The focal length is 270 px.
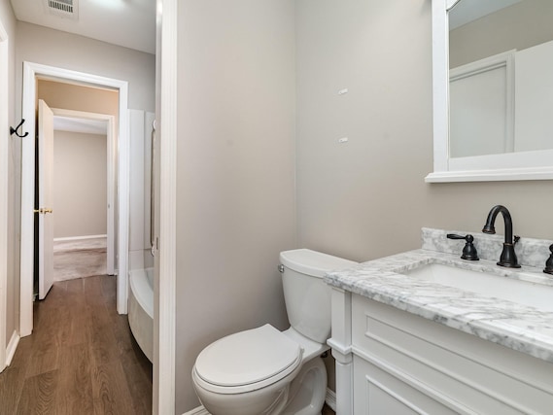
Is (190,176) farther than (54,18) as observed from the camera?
No

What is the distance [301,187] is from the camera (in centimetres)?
169

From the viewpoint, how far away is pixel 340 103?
1.43 metres

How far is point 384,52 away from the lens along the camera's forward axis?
122cm

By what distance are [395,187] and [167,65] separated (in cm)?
119

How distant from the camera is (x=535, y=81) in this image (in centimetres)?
83

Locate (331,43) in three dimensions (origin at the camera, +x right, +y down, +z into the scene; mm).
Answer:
(310, -913, 1469)

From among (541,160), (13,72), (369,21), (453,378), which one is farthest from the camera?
(13,72)

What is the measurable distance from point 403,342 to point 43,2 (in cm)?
302

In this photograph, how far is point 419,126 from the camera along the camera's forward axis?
109 centimetres

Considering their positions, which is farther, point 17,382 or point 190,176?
point 17,382

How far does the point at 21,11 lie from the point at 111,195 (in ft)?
5.84

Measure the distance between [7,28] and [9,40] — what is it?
0.24 ft

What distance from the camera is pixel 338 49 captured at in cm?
143

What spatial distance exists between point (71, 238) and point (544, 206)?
715cm

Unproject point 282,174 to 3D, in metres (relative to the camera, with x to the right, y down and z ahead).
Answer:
(0.04, -0.21, 1.67)

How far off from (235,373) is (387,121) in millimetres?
1233

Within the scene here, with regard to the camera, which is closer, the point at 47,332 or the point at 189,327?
the point at 189,327

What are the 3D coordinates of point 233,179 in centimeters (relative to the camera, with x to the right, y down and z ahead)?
(-23, -15, 147)

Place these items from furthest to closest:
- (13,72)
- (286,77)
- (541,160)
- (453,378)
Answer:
(13,72)
(286,77)
(541,160)
(453,378)

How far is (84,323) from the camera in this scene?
2.44 metres

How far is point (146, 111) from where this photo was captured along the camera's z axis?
2.70 m

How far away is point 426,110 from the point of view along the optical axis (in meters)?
1.07
